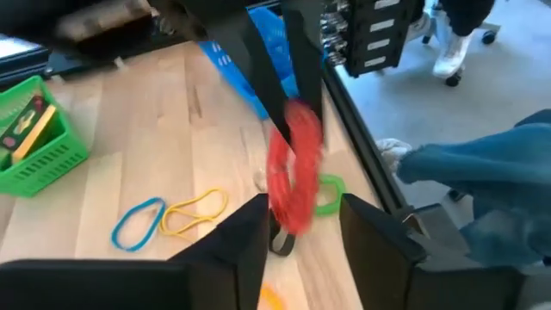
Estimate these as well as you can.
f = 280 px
Seen from the camera, point x=161, y=214 lies at a depth of 31.6 centimetres.
Between point x=527, y=211 and point x=436, y=128, the one closer to the camera is point x=527, y=211.
Out of point x=65, y=147 and point x=449, y=239, closest to the camera is point x=449, y=239.
Along the camera's viewing axis, point x=118, y=88 is 44.6 centimetres out.
A string stretched from point x=118, y=88 to point x=449, y=239 would measure 48.6 centimetres.
The distance from the camera to point x=76, y=92 is 45.5 centimetres.
